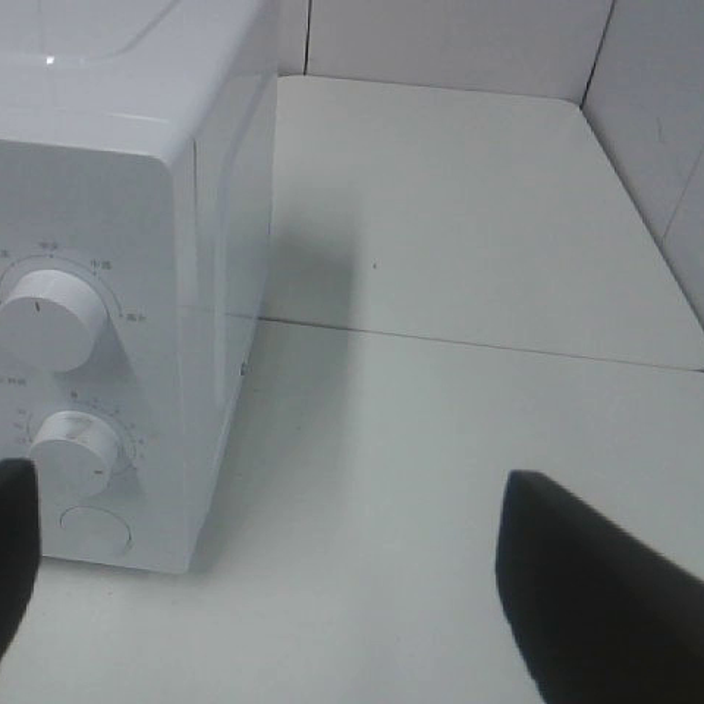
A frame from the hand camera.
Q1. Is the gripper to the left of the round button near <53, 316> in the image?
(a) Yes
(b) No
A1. b

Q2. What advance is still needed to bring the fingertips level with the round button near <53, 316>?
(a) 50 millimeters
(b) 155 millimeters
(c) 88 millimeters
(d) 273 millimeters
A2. b

